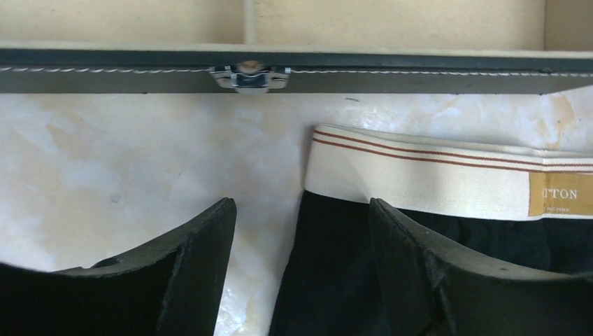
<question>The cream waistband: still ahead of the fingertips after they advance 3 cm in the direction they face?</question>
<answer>No.</answer>
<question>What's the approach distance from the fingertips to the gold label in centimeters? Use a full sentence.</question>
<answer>Along the tool axis, the gold label sits beyond the tool tip by 1.8 cm.</answer>
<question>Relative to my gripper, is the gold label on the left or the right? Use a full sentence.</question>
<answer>To center on the gold label, the arm must translate right.</answer>
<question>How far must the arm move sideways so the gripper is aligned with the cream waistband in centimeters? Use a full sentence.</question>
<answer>Seen from the wrist camera, the cream waistband is offset from the fingertips by 7.6 cm right.</answer>
